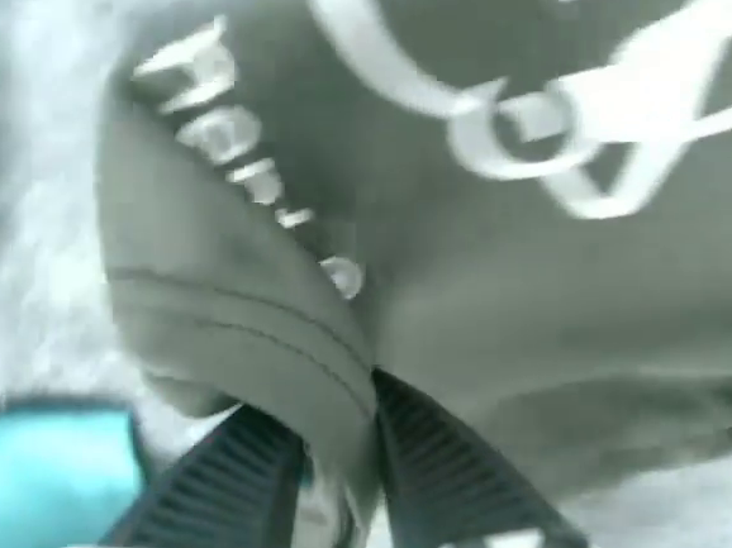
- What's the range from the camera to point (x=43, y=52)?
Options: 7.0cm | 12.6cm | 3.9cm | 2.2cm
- 12.6cm
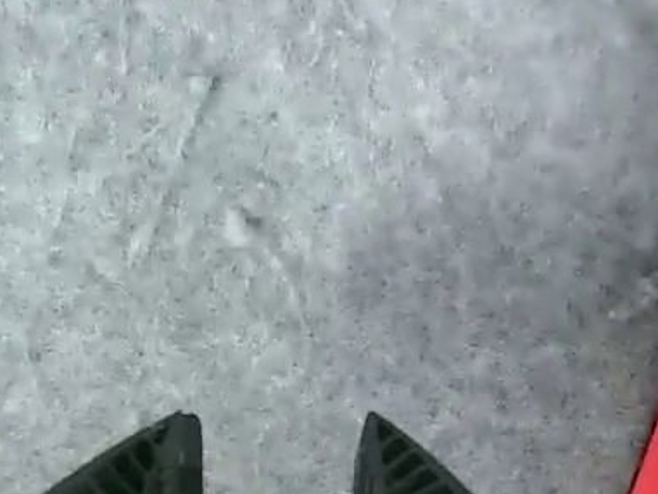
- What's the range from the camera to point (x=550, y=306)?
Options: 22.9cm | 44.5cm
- 22.9cm
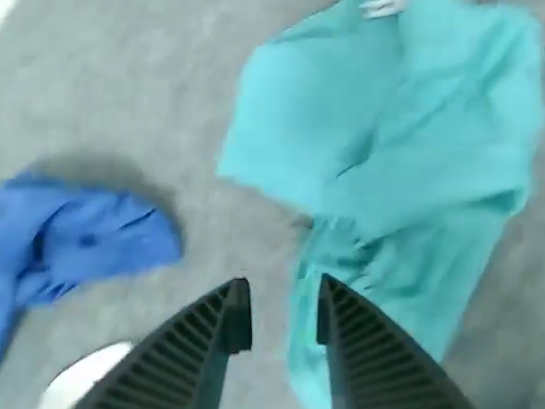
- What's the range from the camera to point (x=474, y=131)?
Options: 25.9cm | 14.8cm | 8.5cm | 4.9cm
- 25.9cm
